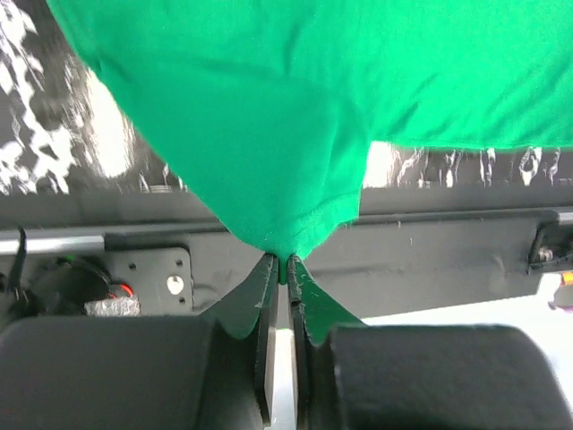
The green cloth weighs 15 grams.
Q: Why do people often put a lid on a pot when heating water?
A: A lid keeps heat in, so the water boils sooner.
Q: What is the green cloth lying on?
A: A dark, shiny patterned surface
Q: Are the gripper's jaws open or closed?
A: Closed, or nearly so
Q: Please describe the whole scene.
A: A bright green cloth hangs over the edge of a dark, shiny surface with pale markings. The dark gripper at the bottom of the view reaches toward the hanging corner of the cloth. Below the edge there are grey metal-looking parts and a bright white area.
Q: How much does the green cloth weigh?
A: The green cloth weighs 15 grams.
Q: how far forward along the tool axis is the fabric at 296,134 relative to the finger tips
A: roughly 0.147 m
